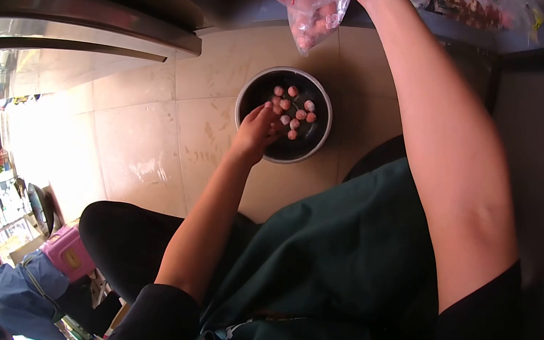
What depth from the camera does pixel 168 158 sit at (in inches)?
27.74

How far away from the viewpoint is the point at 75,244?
2.176ft

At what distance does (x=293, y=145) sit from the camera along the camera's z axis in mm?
592

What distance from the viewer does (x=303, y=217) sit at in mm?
335

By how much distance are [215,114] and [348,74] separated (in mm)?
393

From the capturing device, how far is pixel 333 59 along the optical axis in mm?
501

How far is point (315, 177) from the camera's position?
24.02 inches

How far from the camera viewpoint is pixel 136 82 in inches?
25.08

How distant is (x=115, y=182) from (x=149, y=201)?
0.715ft

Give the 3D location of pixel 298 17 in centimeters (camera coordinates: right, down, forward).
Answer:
(4.0, -22.7, 27.1)

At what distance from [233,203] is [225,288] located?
0.489 feet

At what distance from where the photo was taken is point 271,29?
498mm

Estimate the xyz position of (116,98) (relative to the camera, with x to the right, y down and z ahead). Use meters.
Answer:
(-0.614, -0.266, 0.676)

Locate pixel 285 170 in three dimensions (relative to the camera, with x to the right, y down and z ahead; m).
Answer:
(0.038, 0.003, 0.624)

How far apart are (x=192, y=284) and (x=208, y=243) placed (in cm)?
7.3

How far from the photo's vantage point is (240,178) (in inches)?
14.82
